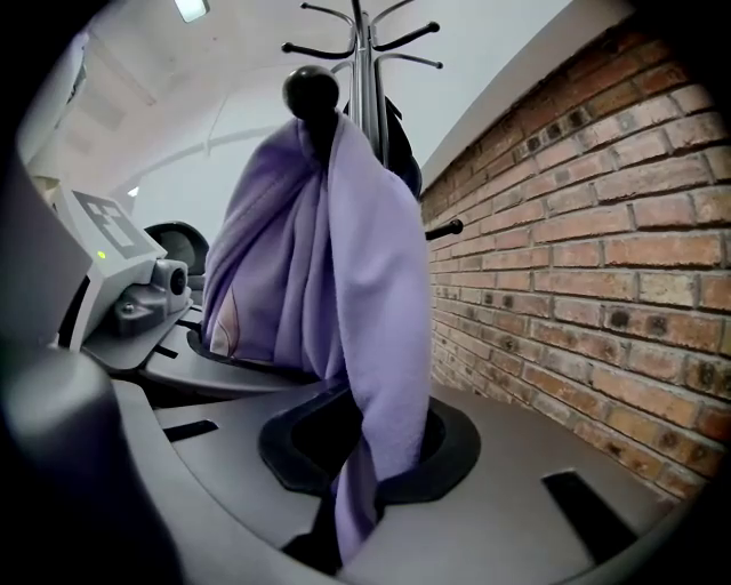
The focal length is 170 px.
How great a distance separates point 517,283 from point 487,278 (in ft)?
0.39

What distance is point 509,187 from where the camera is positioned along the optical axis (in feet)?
1.19

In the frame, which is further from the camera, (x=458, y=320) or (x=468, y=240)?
(x=458, y=320)

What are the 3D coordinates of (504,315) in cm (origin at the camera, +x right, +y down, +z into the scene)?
(38.4, 7.7, 42.3)

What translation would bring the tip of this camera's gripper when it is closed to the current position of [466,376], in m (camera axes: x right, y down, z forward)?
(0.374, 0.282, 0.466)

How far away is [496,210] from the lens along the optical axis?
1.408 feet

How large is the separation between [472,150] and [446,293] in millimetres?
584

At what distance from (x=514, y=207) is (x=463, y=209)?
241 millimetres

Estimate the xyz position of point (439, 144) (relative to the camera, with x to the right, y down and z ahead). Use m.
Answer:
(0.225, -0.478, 0.448)

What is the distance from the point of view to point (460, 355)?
2.026ft

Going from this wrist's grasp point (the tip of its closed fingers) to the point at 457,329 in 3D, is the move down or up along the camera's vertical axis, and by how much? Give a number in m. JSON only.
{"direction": "down", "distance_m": 0.111}

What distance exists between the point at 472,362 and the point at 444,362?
7.82 inches

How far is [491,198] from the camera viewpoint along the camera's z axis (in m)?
0.44

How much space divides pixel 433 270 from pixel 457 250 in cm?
21.1

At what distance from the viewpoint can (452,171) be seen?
0.60m

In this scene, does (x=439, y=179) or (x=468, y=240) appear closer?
(x=468, y=240)

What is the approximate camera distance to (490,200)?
0.45m

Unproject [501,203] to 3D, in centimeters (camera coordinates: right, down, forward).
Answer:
(38.5, -25.1, 40.4)

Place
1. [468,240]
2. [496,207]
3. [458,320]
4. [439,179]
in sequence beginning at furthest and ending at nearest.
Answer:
[439,179] → [458,320] → [468,240] → [496,207]

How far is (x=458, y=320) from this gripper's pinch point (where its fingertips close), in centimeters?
64.9

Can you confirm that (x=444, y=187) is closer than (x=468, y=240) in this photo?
No

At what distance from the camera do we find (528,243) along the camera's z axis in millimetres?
338

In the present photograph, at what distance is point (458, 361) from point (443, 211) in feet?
2.15

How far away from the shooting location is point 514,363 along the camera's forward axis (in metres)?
0.37

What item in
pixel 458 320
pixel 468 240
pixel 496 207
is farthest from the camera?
pixel 458 320

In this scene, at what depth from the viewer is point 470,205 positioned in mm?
543
